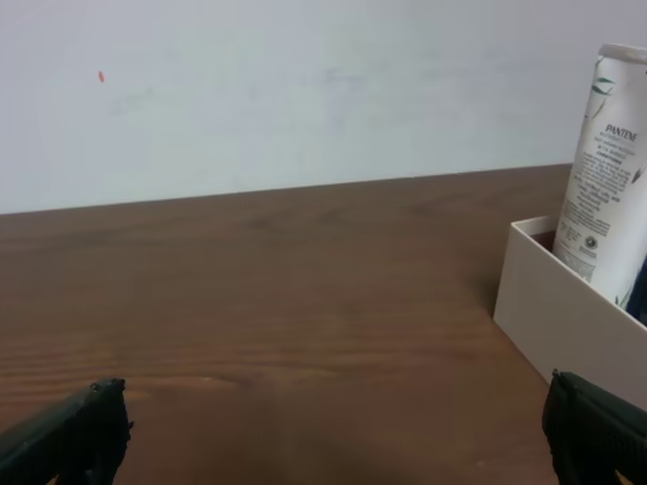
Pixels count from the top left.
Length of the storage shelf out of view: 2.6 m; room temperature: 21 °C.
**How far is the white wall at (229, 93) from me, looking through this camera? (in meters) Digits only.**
0.55

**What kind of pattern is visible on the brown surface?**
The brown surface shows a wood-grain pattern with darker and lighter streaks.

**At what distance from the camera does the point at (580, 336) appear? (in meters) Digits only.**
0.26

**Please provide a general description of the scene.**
A brown surface extends across the view in front of a pale, plain backdrop. On the right, a white box holds an upright white can with printed text, and two black gripper fingers appear at the lower corners. Most of the surface between them is empty.

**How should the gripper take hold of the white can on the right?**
It should grasp the can gently around its exposed upper body and lift it upward so that it clears the side of the box.

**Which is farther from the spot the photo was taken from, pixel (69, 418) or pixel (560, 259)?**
pixel (560, 259)

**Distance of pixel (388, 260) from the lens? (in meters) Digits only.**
0.45

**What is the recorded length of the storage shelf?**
The recorded length of the storage shelf is 2.6 m.

